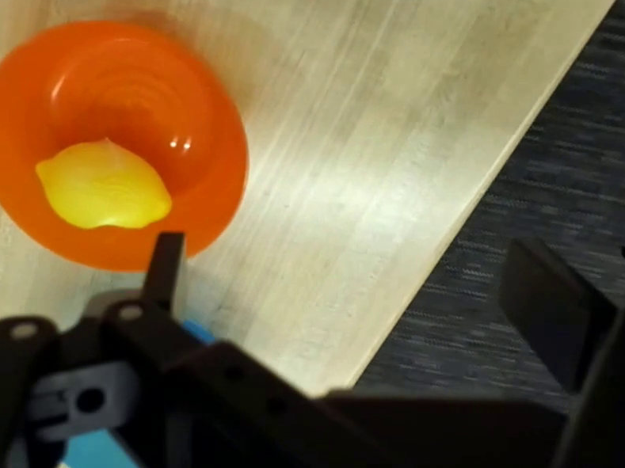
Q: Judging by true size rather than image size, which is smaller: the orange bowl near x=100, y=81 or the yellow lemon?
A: The yellow lemon.
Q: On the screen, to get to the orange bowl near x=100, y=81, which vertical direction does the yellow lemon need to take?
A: Up.
